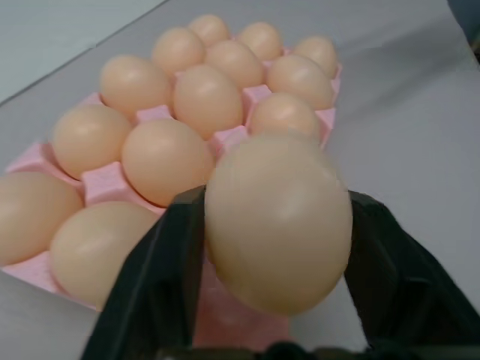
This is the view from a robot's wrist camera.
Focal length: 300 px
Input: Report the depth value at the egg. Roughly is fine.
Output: 7 centimetres
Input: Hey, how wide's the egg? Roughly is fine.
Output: 4 centimetres
